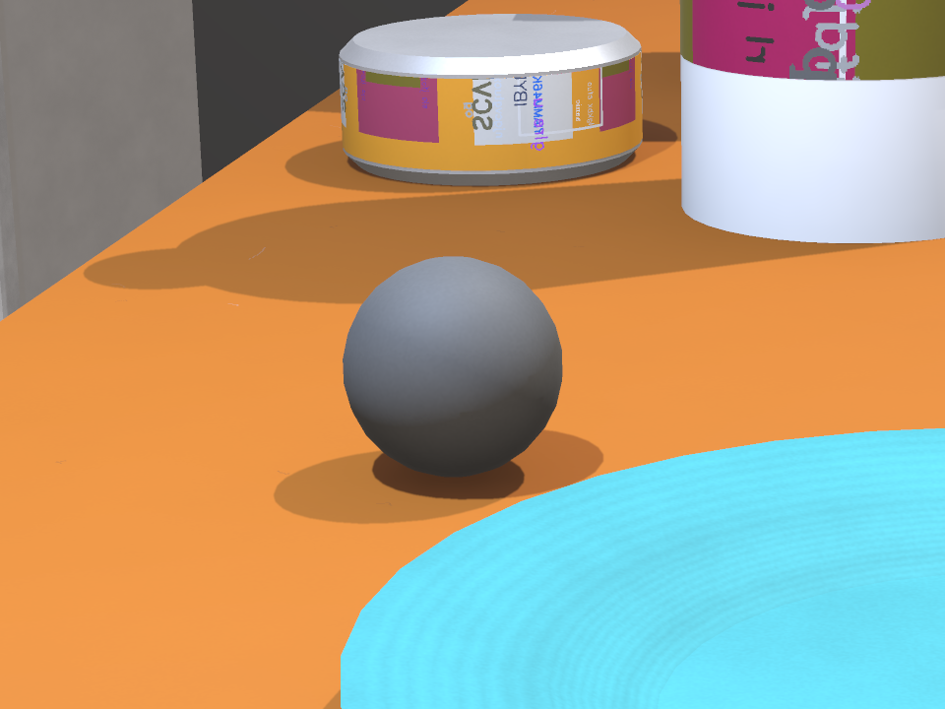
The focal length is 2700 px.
Depth to the ball, please.
Answer: About 0.469 meters
Do you know how wide the ball is?
Answer: About 0.039 meters
In this picture, how far from the camera is the can?
Answer: About 0.721 meters
